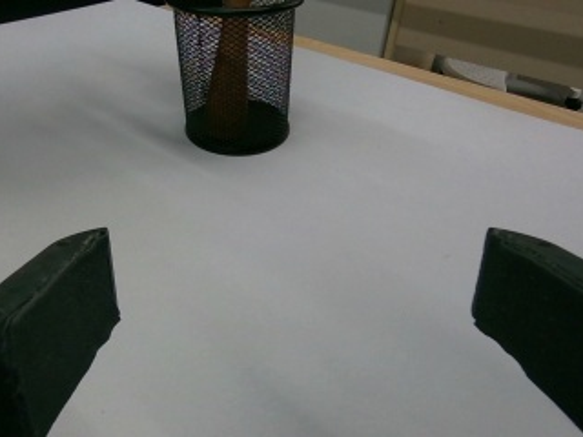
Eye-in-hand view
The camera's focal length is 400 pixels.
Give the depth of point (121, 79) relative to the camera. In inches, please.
15.0 in.
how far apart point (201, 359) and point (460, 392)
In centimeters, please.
10.9 cm or so.
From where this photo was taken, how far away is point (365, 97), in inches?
Depth: 15.2 in.
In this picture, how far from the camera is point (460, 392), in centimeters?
It's 17.0 cm away.
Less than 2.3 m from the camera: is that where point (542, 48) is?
yes
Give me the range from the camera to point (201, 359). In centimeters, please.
I'd estimate 16.9 cm.
